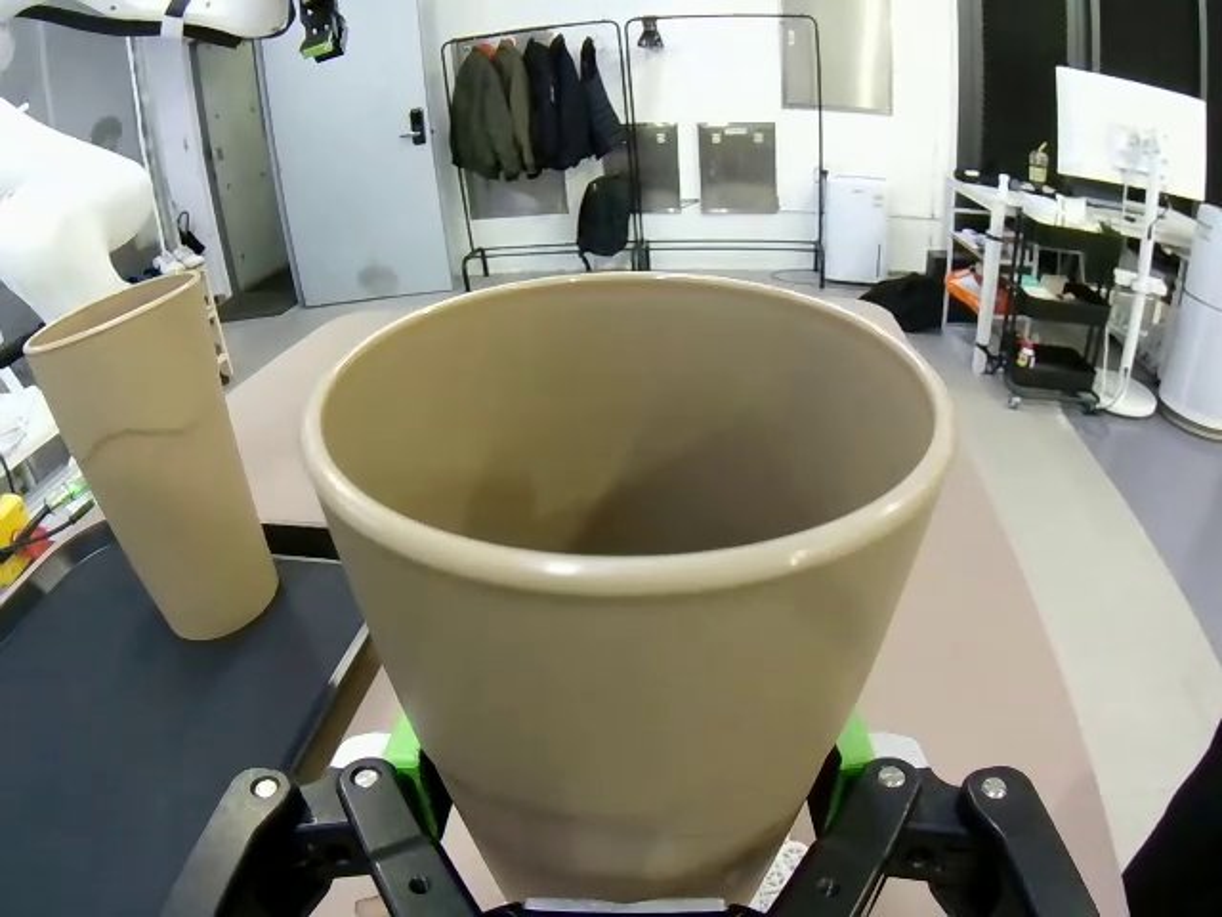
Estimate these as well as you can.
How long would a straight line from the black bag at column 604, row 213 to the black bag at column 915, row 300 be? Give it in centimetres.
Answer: About 165.0 cm
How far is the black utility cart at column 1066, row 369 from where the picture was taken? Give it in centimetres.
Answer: About 214.6 cm
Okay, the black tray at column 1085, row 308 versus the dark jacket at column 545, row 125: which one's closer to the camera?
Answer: The black tray
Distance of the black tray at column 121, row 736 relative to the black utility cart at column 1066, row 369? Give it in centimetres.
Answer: About 272.9 cm
